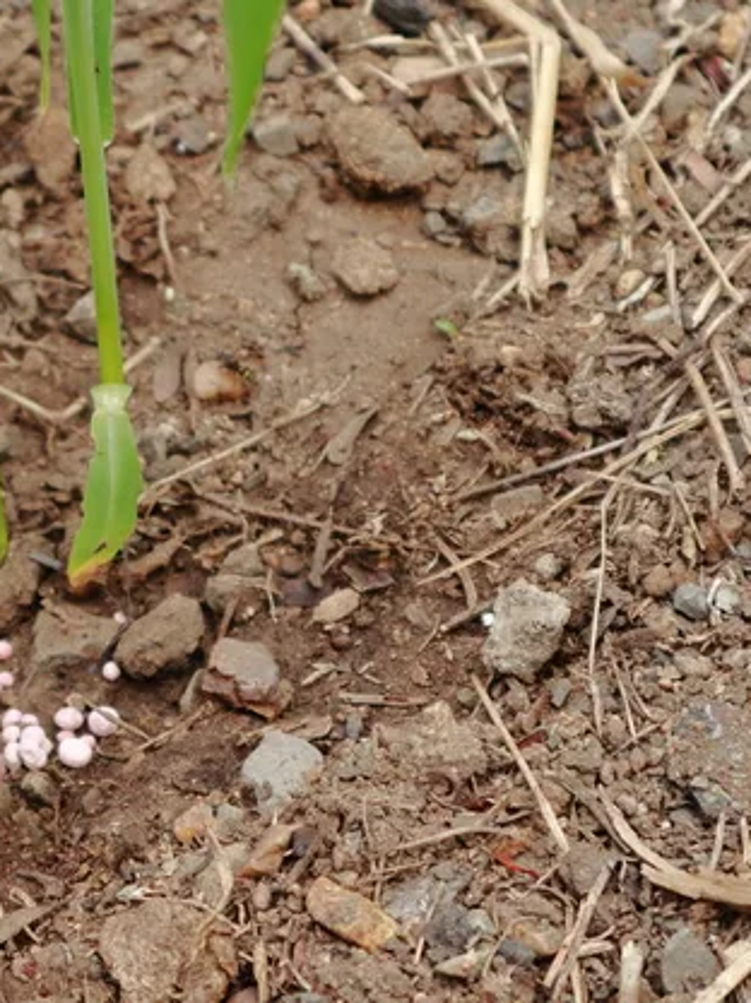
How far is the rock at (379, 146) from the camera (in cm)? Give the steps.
Endpoints: (331, 153), (427, 153)
Physical size ≈ 1.9 cm
Size in the image = 427 − 331 = 96 px
Focal length ≈ 2380 px
Depth = focal length × physical size ÷ size in the image = 2380 × 1.9 ÷ 96 = 47.1 cm
